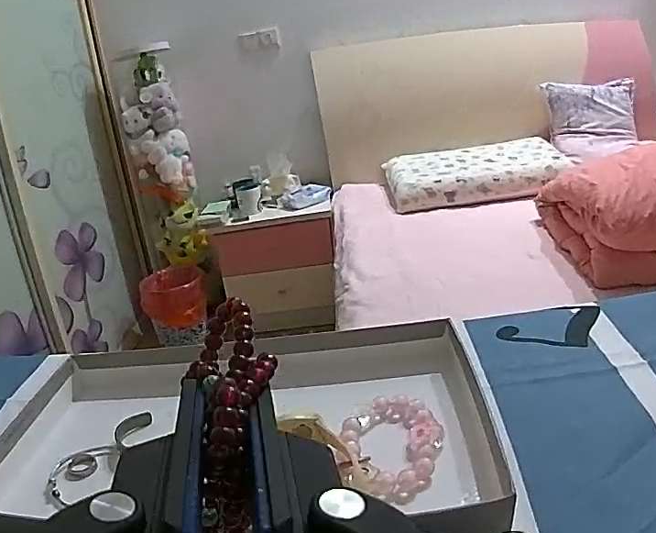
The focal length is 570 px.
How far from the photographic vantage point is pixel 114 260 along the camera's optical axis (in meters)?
2.137

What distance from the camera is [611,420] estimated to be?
331 mm

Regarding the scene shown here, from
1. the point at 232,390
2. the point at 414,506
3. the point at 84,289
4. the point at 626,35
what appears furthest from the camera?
the point at 626,35

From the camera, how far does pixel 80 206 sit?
74.63 inches

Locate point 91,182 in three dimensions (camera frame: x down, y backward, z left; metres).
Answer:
(-0.322, -1.995, 0.890)

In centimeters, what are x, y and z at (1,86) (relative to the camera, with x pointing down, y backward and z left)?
(-55.1, -144.3, 96.9)

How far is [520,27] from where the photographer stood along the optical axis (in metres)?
2.040

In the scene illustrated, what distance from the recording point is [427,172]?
6.356 ft

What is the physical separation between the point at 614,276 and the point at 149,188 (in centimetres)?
170.7

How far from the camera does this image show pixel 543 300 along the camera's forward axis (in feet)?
3.860

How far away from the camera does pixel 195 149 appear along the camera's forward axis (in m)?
2.279

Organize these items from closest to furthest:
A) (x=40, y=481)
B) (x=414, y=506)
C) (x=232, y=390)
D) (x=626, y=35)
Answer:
(x=232, y=390) < (x=414, y=506) < (x=40, y=481) < (x=626, y=35)

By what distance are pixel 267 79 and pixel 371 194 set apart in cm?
64.0

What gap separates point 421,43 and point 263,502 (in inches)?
87.44

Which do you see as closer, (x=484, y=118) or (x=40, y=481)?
(x=40, y=481)

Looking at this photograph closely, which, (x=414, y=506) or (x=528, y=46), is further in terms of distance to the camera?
(x=528, y=46)

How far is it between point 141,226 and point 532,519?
235.7 cm

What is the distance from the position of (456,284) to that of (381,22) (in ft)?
4.193

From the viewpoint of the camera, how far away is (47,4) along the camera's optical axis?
1745 millimetres

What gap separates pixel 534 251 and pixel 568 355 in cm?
105.7

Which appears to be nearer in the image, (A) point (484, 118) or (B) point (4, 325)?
(B) point (4, 325)

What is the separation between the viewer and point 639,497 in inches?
10.34

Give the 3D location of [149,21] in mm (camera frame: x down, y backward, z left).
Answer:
(-1019, -2104, 708)
